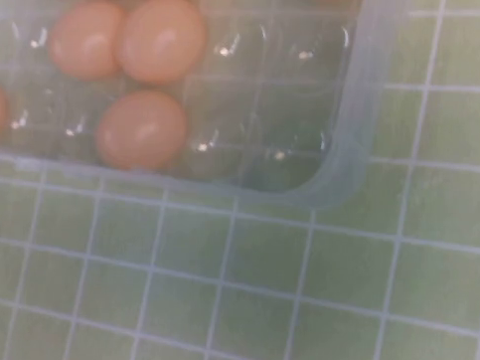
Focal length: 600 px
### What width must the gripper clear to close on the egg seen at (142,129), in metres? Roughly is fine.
about 0.05 metres

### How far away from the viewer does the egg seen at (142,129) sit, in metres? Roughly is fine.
about 0.32 metres

